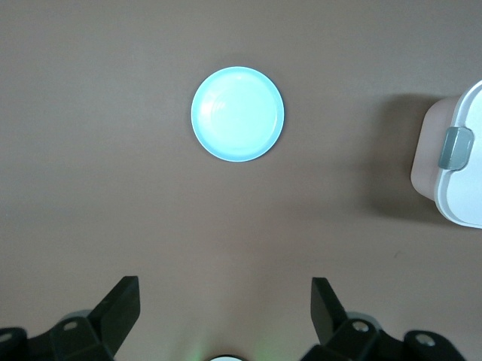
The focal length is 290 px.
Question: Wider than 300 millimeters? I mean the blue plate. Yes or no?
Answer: No.

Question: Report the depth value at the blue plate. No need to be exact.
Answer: 590 millimeters.

